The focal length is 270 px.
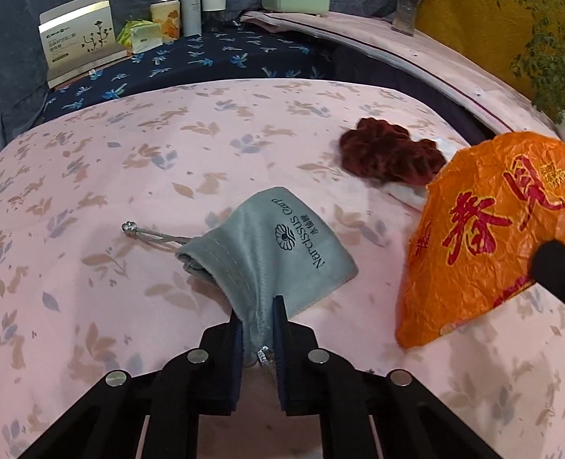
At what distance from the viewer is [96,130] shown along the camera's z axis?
227 mm

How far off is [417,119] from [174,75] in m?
0.421

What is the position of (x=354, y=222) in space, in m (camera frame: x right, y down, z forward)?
(0.047, -0.005, 0.172)

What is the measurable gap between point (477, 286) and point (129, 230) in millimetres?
184

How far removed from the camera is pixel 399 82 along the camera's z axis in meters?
0.554

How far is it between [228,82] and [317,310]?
292 mm

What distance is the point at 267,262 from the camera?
0.130 meters

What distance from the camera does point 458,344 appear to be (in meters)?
0.122

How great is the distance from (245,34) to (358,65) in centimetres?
35.2

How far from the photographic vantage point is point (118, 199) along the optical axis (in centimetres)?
16.4

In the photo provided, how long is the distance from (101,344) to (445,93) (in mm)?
553

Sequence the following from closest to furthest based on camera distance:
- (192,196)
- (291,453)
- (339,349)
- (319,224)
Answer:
1. (291,453)
2. (339,349)
3. (319,224)
4. (192,196)

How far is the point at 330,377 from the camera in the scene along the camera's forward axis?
0.068m

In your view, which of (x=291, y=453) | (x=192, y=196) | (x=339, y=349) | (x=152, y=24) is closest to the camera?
(x=291, y=453)

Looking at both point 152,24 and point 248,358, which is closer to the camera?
point 248,358

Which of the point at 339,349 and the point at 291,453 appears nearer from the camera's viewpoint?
the point at 291,453

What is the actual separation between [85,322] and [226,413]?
0.101 metres

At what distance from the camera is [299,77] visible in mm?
627

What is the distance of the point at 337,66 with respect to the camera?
65.7 cm

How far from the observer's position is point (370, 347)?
121mm

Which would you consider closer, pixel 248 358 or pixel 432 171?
pixel 248 358

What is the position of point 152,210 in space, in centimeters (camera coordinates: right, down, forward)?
(-8.4, -1.3, 16.1)

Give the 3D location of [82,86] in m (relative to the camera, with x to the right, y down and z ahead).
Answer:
(-0.420, -0.316, 0.398)
